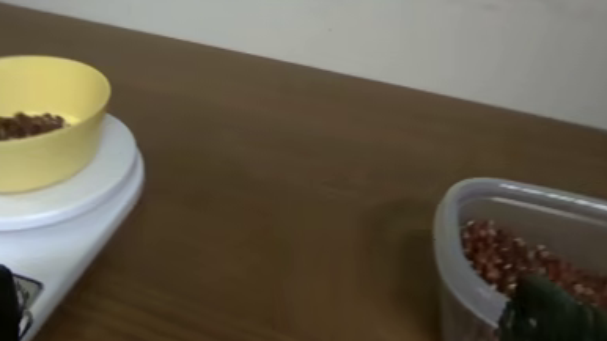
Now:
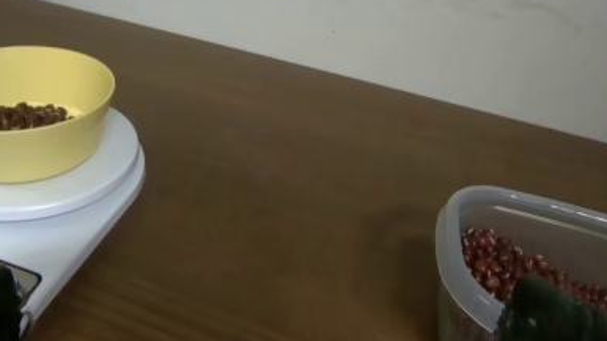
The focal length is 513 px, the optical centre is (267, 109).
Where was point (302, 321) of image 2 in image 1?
[305, 320]
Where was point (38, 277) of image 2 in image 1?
[39, 285]
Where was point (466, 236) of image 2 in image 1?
[465, 229]
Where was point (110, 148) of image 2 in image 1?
[108, 154]
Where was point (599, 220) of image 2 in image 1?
[599, 208]
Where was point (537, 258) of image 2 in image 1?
[538, 248]
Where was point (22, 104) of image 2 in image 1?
[20, 114]
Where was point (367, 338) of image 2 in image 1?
[370, 335]
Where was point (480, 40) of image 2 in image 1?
[476, 32]
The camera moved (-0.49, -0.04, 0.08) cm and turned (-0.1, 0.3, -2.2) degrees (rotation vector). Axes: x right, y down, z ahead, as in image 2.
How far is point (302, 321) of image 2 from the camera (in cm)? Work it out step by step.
Same point in image 1: (305, 320)
Lens distortion: small
Without the rotation = (305, 320) rotated by (0.1, -0.3, 2.2) degrees = (294, 320)
Parallax in x = 294 - 302 = -8 px, too small to triangulate
Depth by eye ≈ 30.3 cm
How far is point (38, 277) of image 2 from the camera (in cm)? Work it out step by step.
Same point in image 1: (39, 285)
Lens distortion: small
Without the rotation = (39, 285) rotated by (0.1, -0.3, 2.2) degrees = (29, 275)
Parallax in x = 29 - 38 = -9 px, too small to triangulate
Depth by eye ≈ 27.4 cm
